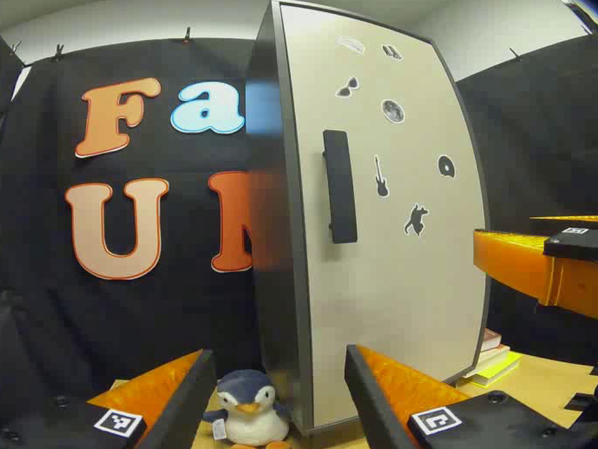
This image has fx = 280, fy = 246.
Find the black vertical handle. Give the pixel, then the depth in cm.
Answer:
(338, 186), 33.8 cm
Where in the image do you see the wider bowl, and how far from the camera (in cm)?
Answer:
There isn't a wider bowl in this view.
Does the photo show a small penguin plush?
Answer:
Yep.
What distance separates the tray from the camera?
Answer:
I can't find the tray in this picture.
